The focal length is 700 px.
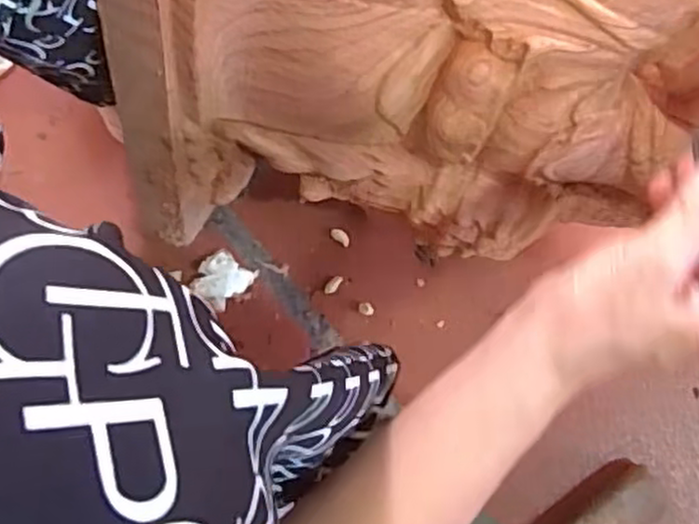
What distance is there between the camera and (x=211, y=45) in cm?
34.4

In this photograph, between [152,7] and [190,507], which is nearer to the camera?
[190,507]

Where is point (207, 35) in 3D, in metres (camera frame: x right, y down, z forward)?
(-0.068, -0.110, 0.334)

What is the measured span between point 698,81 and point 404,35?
151 mm

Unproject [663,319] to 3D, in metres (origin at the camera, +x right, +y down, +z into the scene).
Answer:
(0.125, 0.022, 0.273)

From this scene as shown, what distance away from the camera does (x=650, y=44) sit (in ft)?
1.013

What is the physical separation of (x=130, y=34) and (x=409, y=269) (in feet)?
1.013

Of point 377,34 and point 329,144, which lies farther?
point 329,144

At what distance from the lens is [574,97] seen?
33.6 cm

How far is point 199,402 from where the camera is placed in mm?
146

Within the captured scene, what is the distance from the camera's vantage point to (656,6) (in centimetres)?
29.5

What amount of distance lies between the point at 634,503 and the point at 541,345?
0.922 ft

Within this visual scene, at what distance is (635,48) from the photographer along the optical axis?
31.1 centimetres

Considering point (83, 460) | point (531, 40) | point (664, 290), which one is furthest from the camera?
point (531, 40)

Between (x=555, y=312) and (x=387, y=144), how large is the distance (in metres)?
0.173

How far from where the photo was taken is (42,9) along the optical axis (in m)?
0.296

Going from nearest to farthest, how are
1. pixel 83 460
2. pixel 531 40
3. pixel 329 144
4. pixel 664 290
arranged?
pixel 83 460
pixel 664 290
pixel 531 40
pixel 329 144

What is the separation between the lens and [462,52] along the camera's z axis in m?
0.332

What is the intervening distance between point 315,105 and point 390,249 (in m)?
0.231

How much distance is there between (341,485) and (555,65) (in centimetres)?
21.7

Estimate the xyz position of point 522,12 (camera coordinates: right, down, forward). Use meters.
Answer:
(0.083, -0.119, 0.315)

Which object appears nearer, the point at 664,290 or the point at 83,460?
the point at 83,460

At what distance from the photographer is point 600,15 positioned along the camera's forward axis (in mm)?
303
